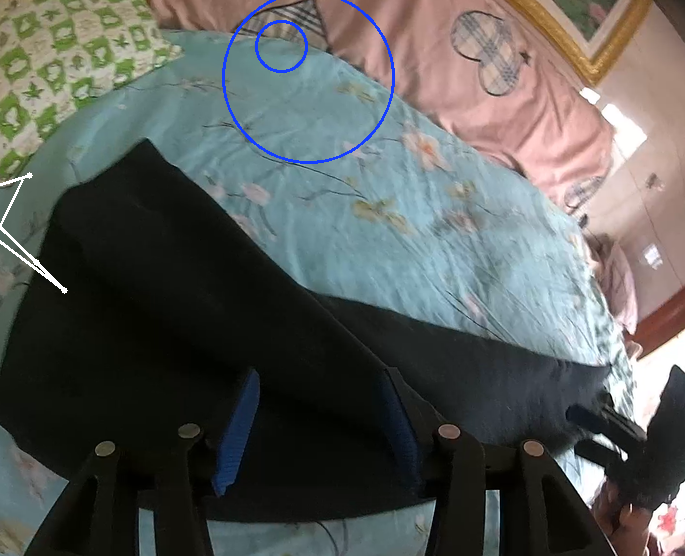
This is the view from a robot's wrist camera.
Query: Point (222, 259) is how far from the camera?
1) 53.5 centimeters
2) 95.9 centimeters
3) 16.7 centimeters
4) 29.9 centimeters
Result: 3) 16.7 centimeters
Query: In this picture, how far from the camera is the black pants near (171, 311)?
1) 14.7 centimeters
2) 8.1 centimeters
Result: 1) 14.7 centimeters
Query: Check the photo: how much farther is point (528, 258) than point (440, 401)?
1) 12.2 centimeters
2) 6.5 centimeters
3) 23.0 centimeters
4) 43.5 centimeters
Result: 3) 23.0 centimeters
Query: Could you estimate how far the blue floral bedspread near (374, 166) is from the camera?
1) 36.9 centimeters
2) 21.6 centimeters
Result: 1) 36.9 centimeters
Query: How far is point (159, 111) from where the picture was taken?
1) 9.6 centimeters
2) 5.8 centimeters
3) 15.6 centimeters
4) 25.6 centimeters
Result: 4) 25.6 centimeters
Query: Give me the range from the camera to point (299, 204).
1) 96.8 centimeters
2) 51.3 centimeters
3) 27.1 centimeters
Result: 3) 27.1 centimeters
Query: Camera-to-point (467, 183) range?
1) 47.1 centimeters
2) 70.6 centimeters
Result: 1) 47.1 centimeters
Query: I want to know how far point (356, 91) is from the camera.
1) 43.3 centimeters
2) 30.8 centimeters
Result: 1) 43.3 centimeters
